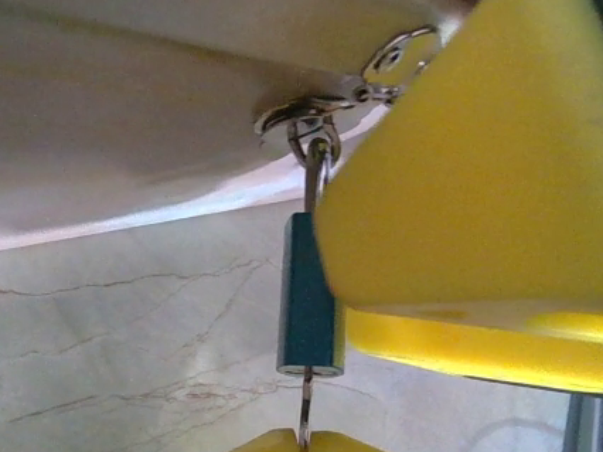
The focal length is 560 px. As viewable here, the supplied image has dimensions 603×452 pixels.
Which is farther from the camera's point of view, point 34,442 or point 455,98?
point 34,442

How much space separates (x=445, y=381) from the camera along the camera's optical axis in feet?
0.70

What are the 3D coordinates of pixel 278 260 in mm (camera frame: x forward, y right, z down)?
(169, -7, 10)

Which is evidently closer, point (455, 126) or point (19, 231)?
point (455, 126)

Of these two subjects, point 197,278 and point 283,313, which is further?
point 197,278

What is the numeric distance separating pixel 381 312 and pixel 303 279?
30 millimetres

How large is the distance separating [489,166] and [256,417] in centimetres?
10.6

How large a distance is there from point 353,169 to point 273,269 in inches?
4.12

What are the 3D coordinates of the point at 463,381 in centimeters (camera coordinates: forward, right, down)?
(22.3, 6.6, 6.4)

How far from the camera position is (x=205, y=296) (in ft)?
0.46

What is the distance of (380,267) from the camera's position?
0.194ft

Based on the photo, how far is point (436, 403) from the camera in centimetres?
20.2

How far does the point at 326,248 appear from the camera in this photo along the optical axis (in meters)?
0.07

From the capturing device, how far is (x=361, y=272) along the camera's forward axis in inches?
2.42

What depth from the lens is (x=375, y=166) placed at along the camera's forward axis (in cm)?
6.1

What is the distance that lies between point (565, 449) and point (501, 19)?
28.5 centimetres

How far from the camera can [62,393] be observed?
0.10 m
